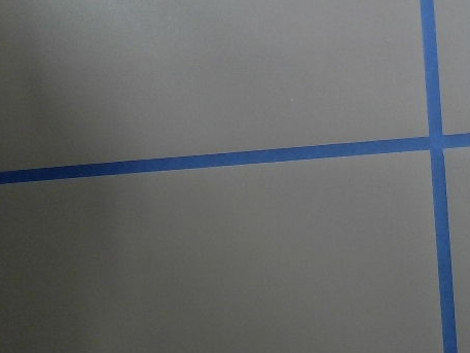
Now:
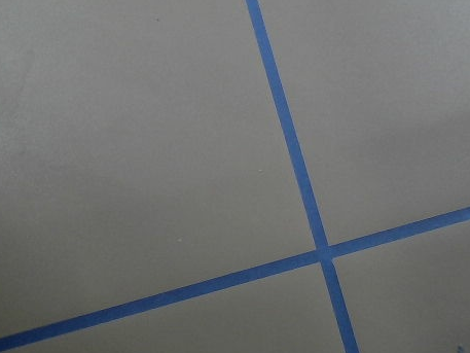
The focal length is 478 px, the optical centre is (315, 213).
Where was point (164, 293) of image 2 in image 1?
[268, 150]
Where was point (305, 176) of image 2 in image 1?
[434, 55]
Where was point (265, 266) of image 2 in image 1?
[373, 143]
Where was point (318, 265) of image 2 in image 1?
[427, 152]
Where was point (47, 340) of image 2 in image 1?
[154, 172]
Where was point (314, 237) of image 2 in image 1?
[429, 122]
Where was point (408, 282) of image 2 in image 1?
out of view
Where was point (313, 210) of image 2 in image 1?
[434, 94]
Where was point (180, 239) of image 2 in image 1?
[292, 99]
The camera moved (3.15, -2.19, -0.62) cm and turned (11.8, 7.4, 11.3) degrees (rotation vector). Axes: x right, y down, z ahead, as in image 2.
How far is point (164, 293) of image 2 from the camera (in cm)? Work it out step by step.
Match in image 1: (268, 150)
Lens distortion: small
With the camera's turn undone = (268, 150) rotated by (-11.8, -7.4, -11.3) degrees = (203, 265)
Disparity in x = 203 - 164 = 39 px
Pixels from centre = 203 - 315 = -112 px
Depth = (focal length * move right - pixels from centre * move ahead) / disparity = (478 * 3.15 - (-112) * (-0.62)) / 39 = (1505.7 - 69.44) / 39 = 1436.26 / 39 = 36.8 cm
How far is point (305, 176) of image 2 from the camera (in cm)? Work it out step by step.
Match in image 1: (434, 55)
Lens distortion: small
With the camera's turn undone = (434, 55) rotated by (-11.8, -7.4, -11.3) degrees = (345, 147)
Disparity in x = 345 - 305 = 40 px
Pixels from centre = 345 - 315 = 30 px
Depth = (focal length * move right - pixels from centre * move ahead) / disparity = (478 * 3.15 - 30 * (-0.62)) / 40 = (1505.7 - (-18.6)) / 40 = 1524.3 / 40 = 38.1 cm
